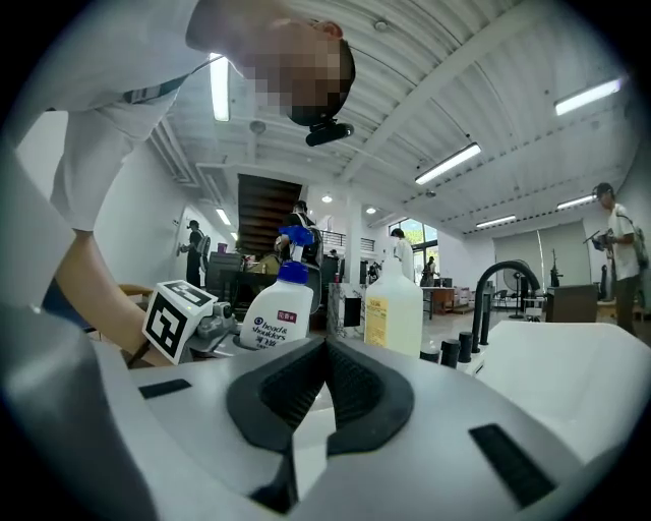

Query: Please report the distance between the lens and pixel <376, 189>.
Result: 3.08 m
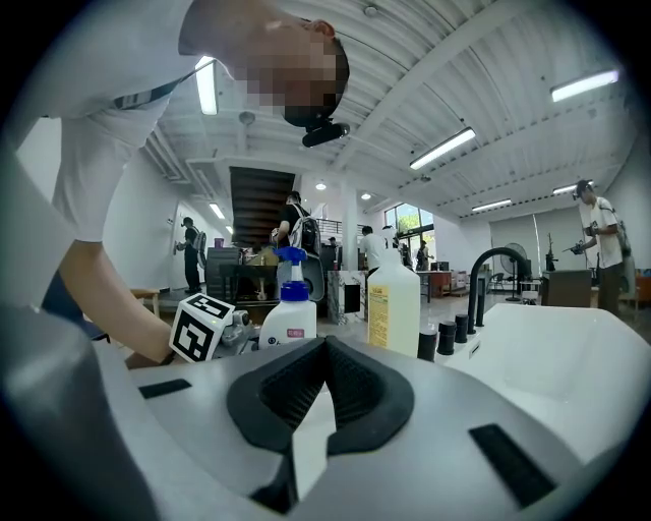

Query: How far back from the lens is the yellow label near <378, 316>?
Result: 0.26 m
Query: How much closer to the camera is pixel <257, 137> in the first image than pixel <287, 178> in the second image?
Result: 0.99 m
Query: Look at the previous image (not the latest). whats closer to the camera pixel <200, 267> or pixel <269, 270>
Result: pixel <269, 270>
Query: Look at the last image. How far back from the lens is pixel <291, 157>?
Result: 2.33 m
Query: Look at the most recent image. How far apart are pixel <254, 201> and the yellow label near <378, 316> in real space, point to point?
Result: 3.57 m
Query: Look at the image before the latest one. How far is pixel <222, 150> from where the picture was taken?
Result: 1.95 m
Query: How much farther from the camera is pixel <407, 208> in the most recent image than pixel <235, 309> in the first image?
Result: 3.60 m
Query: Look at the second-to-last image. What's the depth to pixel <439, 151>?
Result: 1.75 m
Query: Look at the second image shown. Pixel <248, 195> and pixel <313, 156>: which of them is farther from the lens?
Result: pixel <248, 195>
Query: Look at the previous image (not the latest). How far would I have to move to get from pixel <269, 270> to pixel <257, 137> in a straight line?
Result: 2.03 m
